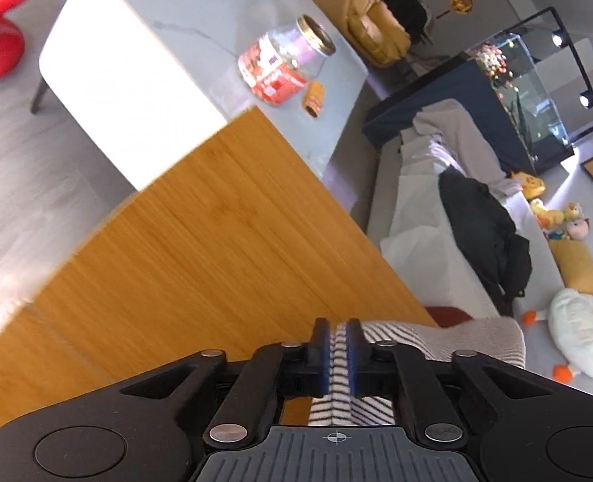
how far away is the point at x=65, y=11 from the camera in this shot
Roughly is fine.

0.44 m

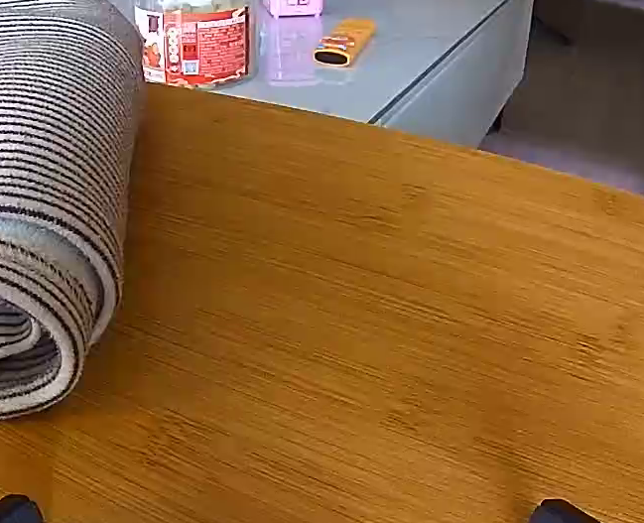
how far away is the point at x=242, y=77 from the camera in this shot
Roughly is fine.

0.71 m

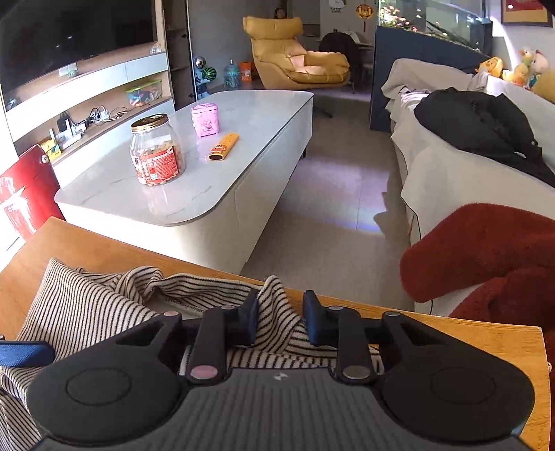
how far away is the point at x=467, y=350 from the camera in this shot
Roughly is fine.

0.05 m

